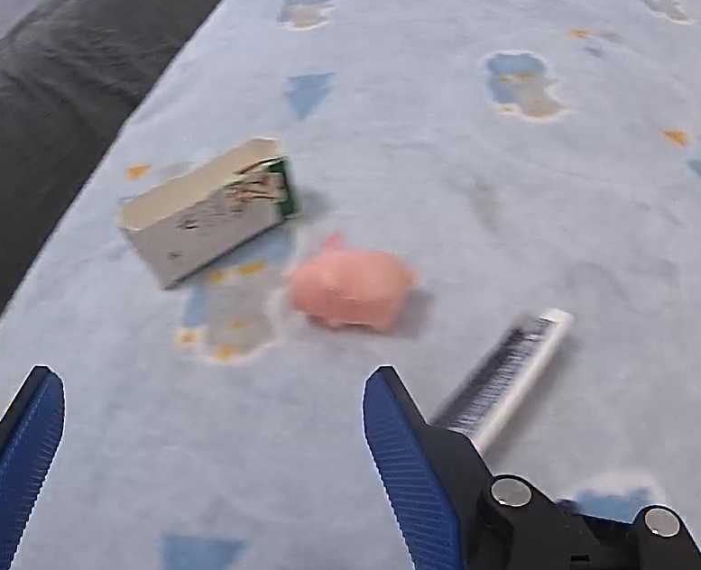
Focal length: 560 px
[request] Along the viewing direction, how far away is the surface at <651, 328>?
[reply] 22.3 cm
[request] how far is it the surface at <620, 272> to the surface at <85, 405>
[reply] 25.2 cm
[request] how much behind the surface at <238, 569> is the surface at <174, 71>
[reply] 22.3 cm
[request] So how far is the surface at <238, 569> from the surface at <174, 71>?
[reply] 36.5 cm
